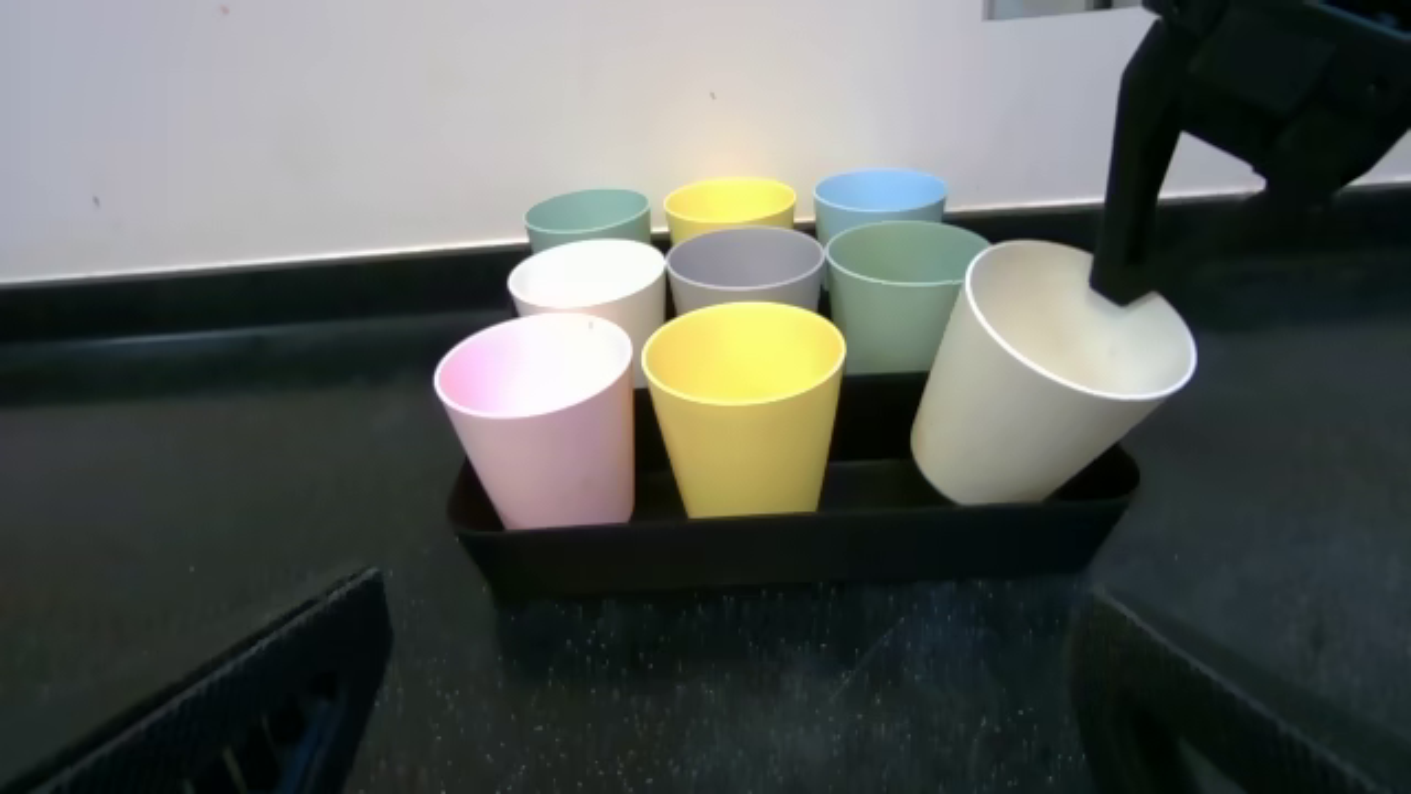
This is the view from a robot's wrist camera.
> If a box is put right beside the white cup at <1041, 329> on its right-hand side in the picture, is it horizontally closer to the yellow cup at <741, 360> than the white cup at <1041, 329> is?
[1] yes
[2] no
[2]
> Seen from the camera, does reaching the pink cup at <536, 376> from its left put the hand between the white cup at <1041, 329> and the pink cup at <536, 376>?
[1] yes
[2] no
[2]
